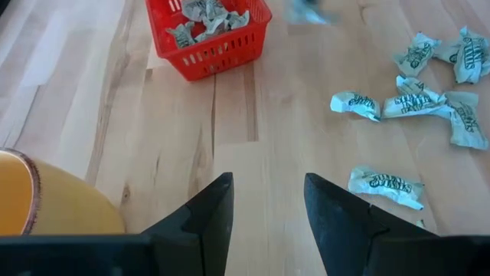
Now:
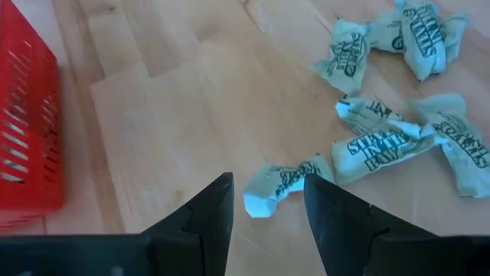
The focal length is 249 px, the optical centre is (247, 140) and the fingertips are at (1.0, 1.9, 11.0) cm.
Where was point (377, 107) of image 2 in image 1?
[421, 85]
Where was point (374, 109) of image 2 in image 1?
[419, 85]
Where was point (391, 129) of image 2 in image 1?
[423, 94]
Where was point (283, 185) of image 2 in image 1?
[353, 99]
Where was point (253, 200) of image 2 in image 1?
[336, 101]
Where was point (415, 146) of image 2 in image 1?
[432, 105]
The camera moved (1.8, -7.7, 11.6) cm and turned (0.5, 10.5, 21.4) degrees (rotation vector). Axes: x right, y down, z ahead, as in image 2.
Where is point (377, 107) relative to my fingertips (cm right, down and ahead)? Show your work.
Match in image 1: (421, 85)
Lens distortion: small
With the camera's turn undone = (421, 85) rotated by (-0.5, -10.5, -21.4) degrees = (333, 46)
Shift in y = 46 - 107 = -61 px
Pixels from centre = 46 - 140 = -94 px
Depth = (focal length · move down - pixels from centre · move ahead) / shift = (249 · (-7.7) - (-94) · 11.6) / (-61) = (-1917.3 - (-1090.4)) / (-61) = -826.9 / (-61) = 13.6 cm
Right of the camera = (x - centre x) · depth / focal length = (377 - 247) · 13.6 / 249 = 7.1 cm
Down from the camera = (y - centre y) · depth / focal length = (107 - 140) · 13.6 / 249 = -1.8 cm
Offset = (right, down, depth) - fingertips = (7.1, -1.8, 13.6) - (1.0, 1.9, 11.0) = (6.1, -3.7, 2.6) cm
Would closing now pinch that exact spot? no
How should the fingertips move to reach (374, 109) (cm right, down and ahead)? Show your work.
Match in image 1: (419, 85)
Lens distortion: small
With the camera's turn undone = (419, 85) rotated by (-0.5, -10.5, -21.4) degrees = (332, 47)
Shift in y = 47 - 109 = -62 px
Pixels from centre = 47 - 140 = -93 px
Depth = (focal length · move down - pixels from centre · move ahead) / shift = (249 · (-7.7) - (-93) · 11.6) / (-62) = (-1917.3 - (-1078.8)) / (-62) = -838.5 / (-62) = 13.5 cm
Right of the camera = (x - centre x) · depth / focal length = (374 - 247) · 13.5 / 249 = 6.9 cm
Down from the camera = (y - centre y) · depth / focal length = (109 - 140) · 13.5 / 249 = -1.7 cm
Offset = (right, down, depth) - fingertips = (6.9, -1.7, 13.5) - (1.0, 1.9, 11.0) = (5.9, -3.6, 2.5) cm
Would closing now pinch that exact spot? no
